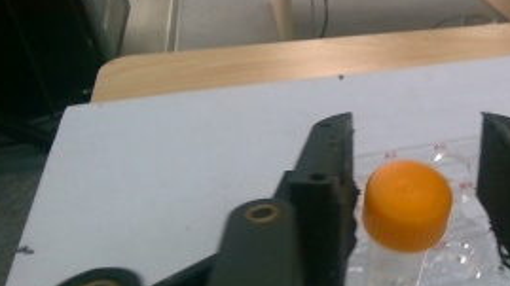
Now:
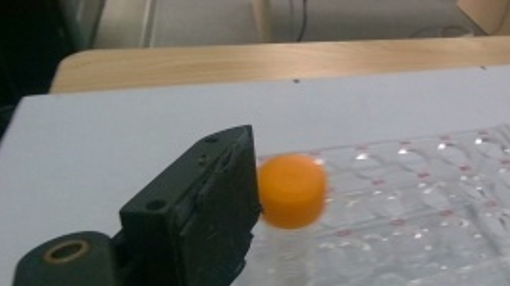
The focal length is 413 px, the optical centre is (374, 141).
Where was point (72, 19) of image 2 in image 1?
[100, 29]
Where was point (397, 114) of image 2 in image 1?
[450, 107]
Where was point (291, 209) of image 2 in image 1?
[413, 227]
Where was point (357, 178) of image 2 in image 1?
hidden
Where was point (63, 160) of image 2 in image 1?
[111, 171]
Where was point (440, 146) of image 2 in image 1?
out of view
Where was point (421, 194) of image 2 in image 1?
out of view
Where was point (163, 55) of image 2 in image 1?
[200, 57]
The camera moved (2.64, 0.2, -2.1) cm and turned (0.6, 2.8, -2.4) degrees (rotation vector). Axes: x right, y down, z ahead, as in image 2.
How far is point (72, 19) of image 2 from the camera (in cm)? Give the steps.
Match in image 1: (100, 29)
Lens distortion: small
With the camera's turn undone = (100, 29) rotated by (-0.6, -2.8, 2.4) degrees = (76, 18)
Shift in x = 76 - 72 = 4 px, too small to triangulate
Estimated depth ≈ 122.3 cm
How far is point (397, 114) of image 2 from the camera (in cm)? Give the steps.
Match in image 1: (450, 107)
Lens distortion: small
With the camera's turn undone = (450, 107) rotated by (-0.6, -2.8, 2.4) degrees = (431, 114)
Shift in x = 431 - 397 = 34 px
Pixels from centre = 431 - 374 = 57 px
Depth = (focal length · move right - pixels from centre · move ahead) / shift = (413 · 2.64 - 57 · (-2.1)) / 34 = (1090.32 - (-119.7)) / 34 = 1210.02 / 34 = 35.6 cm
